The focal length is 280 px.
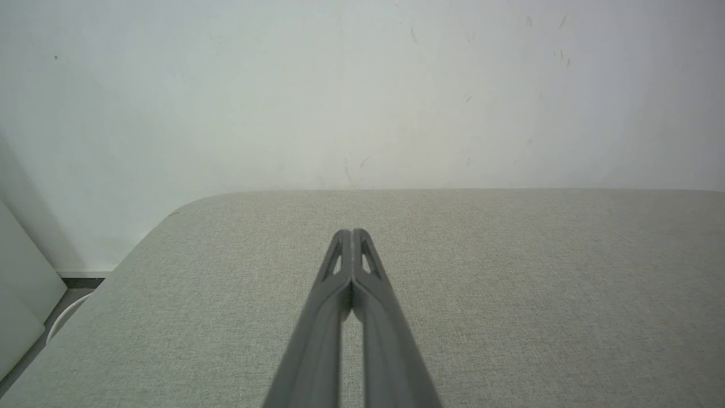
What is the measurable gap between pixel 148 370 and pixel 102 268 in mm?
794

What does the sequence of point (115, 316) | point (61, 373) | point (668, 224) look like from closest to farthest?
point (61, 373)
point (115, 316)
point (668, 224)

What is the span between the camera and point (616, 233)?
31.3cm

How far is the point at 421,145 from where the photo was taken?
0.604 meters

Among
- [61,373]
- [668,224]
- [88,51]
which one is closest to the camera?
[61,373]

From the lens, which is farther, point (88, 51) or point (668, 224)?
point (88, 51)

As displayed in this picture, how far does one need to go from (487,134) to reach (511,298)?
17.22 inches

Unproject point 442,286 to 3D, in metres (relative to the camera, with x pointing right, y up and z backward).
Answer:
(0.077, -0.085, -0.261)

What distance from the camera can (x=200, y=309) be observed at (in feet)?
0.792

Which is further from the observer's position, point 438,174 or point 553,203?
point 438,174

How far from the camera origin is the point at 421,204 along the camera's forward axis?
39.5 centimetres

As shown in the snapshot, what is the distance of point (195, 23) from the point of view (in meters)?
0.471

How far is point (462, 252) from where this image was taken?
301mm

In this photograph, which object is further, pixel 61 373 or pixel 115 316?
pixel 115 316

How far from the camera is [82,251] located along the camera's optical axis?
0.713 metres

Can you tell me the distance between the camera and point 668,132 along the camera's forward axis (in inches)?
23.54

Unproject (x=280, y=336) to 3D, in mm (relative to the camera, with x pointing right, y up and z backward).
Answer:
(-63, -110, -216)

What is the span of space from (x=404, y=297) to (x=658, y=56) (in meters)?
0.718

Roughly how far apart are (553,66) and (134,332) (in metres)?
0.737

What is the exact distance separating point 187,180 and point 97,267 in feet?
1.409

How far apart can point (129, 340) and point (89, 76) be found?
1.816ft

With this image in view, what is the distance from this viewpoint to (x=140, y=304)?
9.89 inches

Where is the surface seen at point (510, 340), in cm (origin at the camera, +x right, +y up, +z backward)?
(11.7, -11.2, -21.2)
